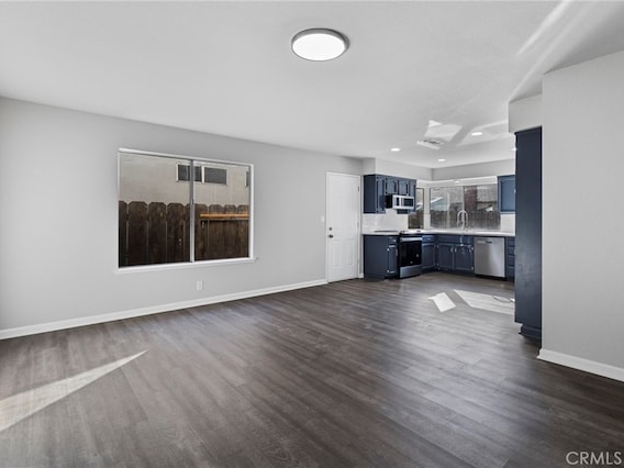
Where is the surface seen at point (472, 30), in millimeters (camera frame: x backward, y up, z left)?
(-2243, 1370, -1085)

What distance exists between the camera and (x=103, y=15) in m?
2.17

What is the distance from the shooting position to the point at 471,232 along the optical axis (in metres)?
7.33

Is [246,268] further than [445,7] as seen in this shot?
Yes

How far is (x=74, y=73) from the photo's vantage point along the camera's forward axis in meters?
3.01

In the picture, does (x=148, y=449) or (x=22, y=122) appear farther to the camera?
(x=22, y=122)

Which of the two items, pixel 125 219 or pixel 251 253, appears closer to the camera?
pixel 125 219

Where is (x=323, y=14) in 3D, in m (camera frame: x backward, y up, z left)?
(-2.11, 1.37, -0.08)

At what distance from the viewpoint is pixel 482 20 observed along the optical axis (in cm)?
213

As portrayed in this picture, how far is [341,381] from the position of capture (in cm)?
254

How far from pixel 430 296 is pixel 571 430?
11.4 ft

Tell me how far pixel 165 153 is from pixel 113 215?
3.44 feet

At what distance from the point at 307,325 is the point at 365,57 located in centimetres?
279

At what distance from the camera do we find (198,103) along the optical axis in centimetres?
377

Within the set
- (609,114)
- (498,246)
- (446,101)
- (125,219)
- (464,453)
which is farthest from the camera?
(498,246)

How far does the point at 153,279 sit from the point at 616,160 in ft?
16.3

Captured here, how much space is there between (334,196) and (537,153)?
12.5 feet

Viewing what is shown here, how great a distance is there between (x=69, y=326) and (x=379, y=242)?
5140 millimetres

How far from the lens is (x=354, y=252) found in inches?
279

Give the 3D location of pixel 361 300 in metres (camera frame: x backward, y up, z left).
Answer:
(-5.13, -1.01, -0.77)

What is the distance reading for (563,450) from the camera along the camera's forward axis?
172cm

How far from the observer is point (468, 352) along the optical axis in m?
3.05

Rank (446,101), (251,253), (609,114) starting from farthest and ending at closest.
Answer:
1. (251,253)
2. (446,101)
3. (609,114)
